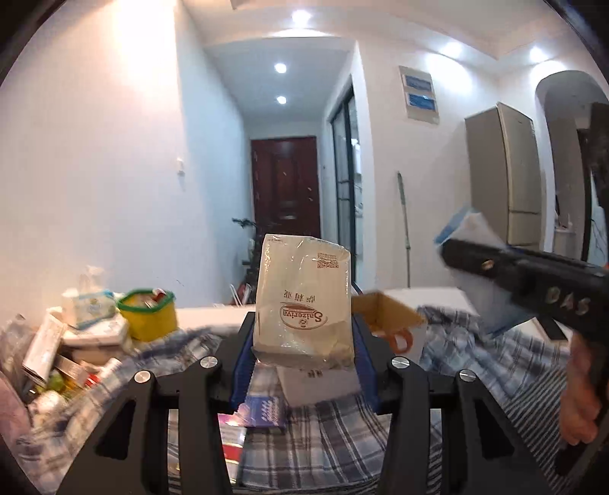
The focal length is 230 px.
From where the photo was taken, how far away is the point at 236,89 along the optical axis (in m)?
2.266

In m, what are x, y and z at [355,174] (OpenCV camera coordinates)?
(0.576, -0.930, 2.488)

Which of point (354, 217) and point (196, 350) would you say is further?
point (354, 217)

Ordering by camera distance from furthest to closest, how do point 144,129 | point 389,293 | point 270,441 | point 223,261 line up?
point 223,261, point 144,129, point 389,293, point 270,441

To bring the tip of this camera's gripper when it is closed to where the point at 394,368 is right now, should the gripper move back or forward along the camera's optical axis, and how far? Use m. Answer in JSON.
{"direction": "back", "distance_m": 0.054}

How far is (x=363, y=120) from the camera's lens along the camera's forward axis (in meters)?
1.579

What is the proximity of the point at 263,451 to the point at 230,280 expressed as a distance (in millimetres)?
2231

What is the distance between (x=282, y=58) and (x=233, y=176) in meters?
1.515

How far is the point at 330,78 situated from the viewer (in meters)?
2.131

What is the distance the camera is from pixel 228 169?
2.416 metres

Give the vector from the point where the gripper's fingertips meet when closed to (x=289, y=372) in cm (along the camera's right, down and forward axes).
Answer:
(-1.7, 10.3, 12.3)

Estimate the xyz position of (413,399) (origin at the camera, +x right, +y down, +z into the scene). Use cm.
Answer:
(3.5, 4.6, 5.9)

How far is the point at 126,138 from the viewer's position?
654 millimetres

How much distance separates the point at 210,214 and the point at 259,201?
2.460 metres

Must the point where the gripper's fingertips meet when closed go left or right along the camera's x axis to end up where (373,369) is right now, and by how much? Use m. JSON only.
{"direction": "right", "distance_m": 0.027}

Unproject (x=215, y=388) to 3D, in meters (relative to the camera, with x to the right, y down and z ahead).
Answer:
(-0.032, 0.047, 0.069)

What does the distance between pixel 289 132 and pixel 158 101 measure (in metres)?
3.463

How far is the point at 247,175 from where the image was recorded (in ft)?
11.866

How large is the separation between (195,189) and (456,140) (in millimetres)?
2137

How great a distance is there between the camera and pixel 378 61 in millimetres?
1323

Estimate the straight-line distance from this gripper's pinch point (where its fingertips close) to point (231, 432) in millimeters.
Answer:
195

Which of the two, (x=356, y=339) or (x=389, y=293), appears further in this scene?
(x=389, y=293)

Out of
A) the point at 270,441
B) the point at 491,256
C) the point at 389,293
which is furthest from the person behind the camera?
the point at 389,293

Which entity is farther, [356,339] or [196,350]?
[196,350]

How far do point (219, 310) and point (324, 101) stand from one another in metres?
3.352

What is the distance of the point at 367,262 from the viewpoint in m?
1.875

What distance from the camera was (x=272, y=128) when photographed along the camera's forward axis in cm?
386.8
